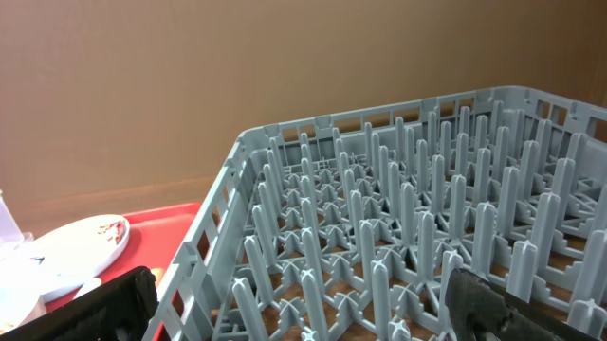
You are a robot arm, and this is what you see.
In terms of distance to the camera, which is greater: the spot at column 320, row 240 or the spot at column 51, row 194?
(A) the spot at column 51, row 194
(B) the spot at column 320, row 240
A
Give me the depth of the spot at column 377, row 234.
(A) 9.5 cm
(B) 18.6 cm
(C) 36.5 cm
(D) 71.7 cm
C
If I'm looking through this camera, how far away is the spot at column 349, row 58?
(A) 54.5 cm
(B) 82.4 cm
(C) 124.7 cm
A
